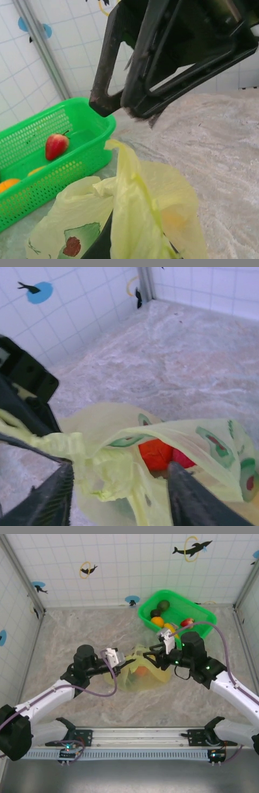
- How far is the surface at column 22, row 406 from me, looking through this camera, in cm?
- ~13.5cm
- Less than 50cm from the camera: is that where the orange-red fruit at column 157, row 453 is?
- Yes
- What's the spatial distance between the orange-red fruit at column 157, row 453 and the surface at column 22, row 406, in cm?
- ~24.0cm
- Give me the depth of the surface at column 99, row 292. Use cm.
- ~71.9cm
- What's the distance to the surface at column 58, row 280 from the camera position, in cm?
- ~62.3cm
- Give the depth of the surface at column 22, row 403 relative to the camera. Use cm.
- ~13.6cm
- Could you figure out which of the surface at column 80, row 324 and the surface at column 190, row 501 is farther away?
- The surface at column 80, row 324
